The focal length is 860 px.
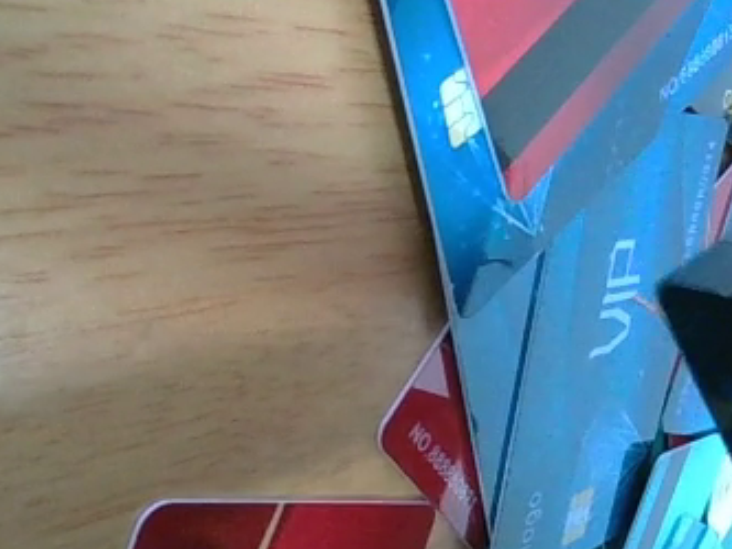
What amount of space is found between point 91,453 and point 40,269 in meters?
0.019

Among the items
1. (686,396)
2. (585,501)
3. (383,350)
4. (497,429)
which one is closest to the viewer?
(383,350)

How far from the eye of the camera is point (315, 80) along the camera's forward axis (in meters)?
0.087

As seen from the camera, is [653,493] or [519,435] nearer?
[519,435]

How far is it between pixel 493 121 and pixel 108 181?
5.0cm

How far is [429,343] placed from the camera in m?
0.115

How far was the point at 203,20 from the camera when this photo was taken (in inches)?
2.99

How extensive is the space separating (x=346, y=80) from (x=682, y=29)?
0.075 metres

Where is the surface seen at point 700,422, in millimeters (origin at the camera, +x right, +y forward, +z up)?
(77, 191, -34)

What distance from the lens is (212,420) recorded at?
8.9 centimetres

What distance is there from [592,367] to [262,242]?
0.078 meters

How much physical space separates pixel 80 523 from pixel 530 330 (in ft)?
0.235

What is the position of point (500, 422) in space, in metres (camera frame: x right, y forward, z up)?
(0.020, 0.129, -0.023)

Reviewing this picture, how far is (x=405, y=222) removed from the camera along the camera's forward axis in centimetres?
10.4

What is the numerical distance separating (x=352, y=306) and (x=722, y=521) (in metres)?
0.187

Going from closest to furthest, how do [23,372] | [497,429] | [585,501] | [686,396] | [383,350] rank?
[23,372], [383,350], [497,429], [585,501], [686,396]

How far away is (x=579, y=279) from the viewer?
0.134 meters

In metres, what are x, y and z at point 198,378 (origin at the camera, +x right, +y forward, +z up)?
(-0.017, 0.086, -0.010)

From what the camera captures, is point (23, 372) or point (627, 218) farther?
point (627, 218)

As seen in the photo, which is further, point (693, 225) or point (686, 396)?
point (686, 396)

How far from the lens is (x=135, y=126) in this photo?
0.074 meters

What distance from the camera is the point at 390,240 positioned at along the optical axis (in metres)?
0.103

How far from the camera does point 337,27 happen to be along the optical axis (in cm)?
8.8
